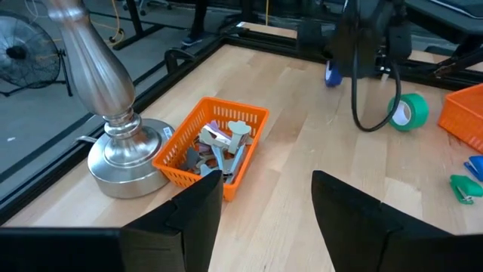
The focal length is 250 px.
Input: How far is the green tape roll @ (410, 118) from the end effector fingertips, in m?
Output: My estimate: 0.40 m.
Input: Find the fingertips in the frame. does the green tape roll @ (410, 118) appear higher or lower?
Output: In the frame, the green tape roll @ (410, 118) appears higher than the fingertips.
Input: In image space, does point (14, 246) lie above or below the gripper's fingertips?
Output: Point (14, 246) appears below the gripper's fingertips in the image.
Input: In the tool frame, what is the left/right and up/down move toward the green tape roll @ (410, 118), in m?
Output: Move the gripper 0.26 m right and 0.05 m down.
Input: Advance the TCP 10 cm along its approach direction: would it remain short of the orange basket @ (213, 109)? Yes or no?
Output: Yes.
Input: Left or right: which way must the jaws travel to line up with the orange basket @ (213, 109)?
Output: Left, that's it.
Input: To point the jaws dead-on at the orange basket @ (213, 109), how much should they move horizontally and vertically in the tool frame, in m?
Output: Aligning the claw with the orange basket @ (213, 109) in the gripper's own frame takes 0.06 m left and 0.04 m down.
